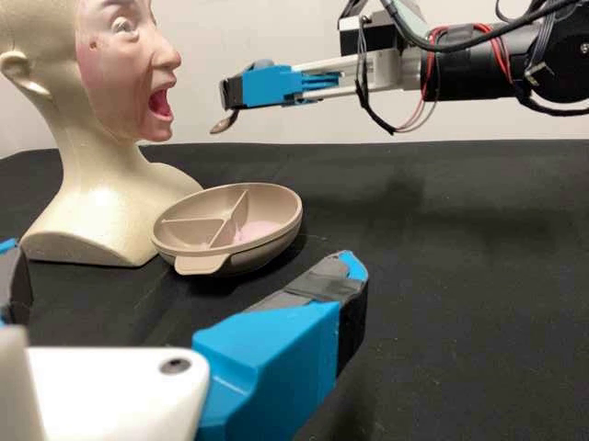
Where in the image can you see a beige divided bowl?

(231,225)

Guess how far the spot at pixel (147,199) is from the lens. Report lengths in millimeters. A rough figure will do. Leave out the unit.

521

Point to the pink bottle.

not in this picture

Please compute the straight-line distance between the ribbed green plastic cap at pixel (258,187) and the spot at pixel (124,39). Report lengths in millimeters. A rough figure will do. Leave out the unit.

no ribbed green plastic cap visible

